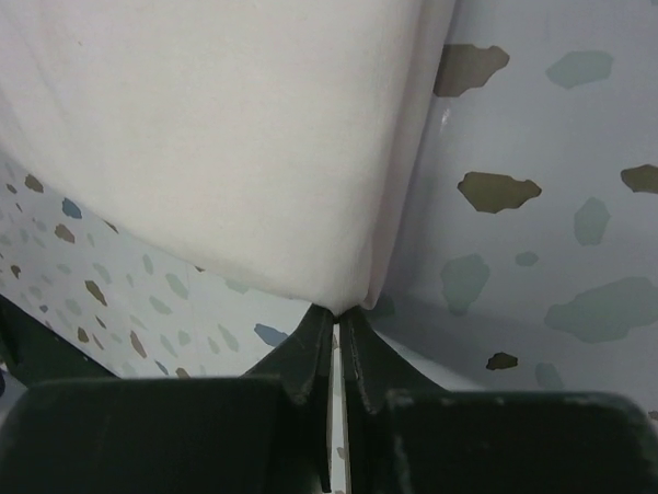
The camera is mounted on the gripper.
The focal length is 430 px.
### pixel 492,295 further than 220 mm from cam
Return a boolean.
false

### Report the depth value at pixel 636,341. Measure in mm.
102 mm

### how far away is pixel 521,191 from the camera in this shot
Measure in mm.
102 mm

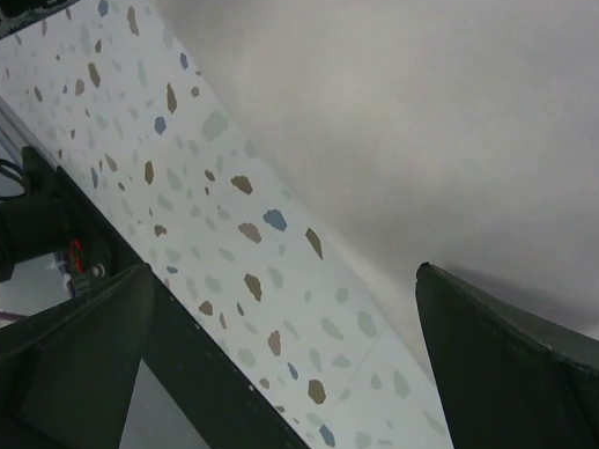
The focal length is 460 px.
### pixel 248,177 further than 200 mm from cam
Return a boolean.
true

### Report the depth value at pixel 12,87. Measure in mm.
500 mm

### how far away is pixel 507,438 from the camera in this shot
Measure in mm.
90 mm

